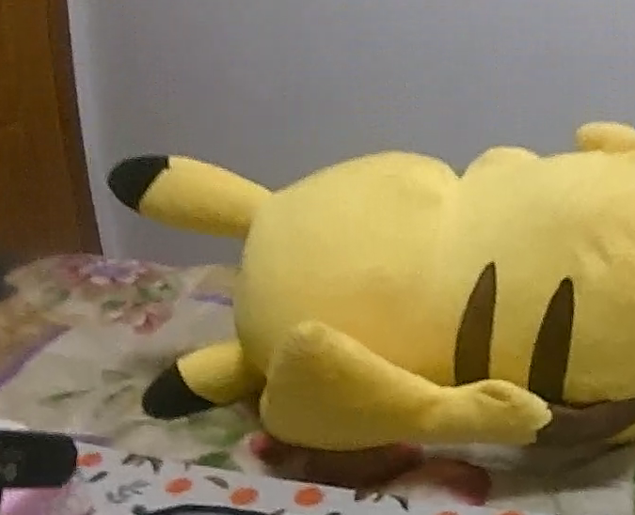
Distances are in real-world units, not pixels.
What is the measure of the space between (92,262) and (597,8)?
111.0 cm

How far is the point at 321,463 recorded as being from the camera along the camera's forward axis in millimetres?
540

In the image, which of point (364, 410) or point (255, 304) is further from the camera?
point (255, 304)

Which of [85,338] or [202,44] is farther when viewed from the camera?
[202,44]

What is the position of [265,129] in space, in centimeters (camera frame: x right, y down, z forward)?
(-13.8, -32.6, 175.3)

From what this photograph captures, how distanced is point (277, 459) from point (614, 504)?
27.0cm

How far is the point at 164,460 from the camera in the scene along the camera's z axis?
1.776 feet

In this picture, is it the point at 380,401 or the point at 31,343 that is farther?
the point at 31,343

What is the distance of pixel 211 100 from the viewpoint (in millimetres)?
1791

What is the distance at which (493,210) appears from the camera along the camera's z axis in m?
0.51

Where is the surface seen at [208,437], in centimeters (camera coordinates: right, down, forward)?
(-10.0, 15.5, 59.9)

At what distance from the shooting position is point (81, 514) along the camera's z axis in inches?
18.47

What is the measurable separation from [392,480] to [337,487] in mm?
52

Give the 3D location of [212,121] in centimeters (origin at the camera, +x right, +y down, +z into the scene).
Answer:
(-28.5, -36.0, 181.0)

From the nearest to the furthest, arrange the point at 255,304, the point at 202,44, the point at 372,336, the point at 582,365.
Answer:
the point at 582,365 < the point at 372,336 < the point at 255,304 < the point at 202,44

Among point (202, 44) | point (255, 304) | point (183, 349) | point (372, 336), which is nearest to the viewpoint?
point (372, 336)

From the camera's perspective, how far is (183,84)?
5.927 ft

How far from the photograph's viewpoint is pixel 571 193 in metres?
0.48

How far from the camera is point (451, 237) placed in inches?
20.34

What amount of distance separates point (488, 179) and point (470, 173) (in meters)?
0.03

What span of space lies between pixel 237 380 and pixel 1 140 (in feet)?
4.46

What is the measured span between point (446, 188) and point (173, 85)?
1.43m

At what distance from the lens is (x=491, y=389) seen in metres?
0.45
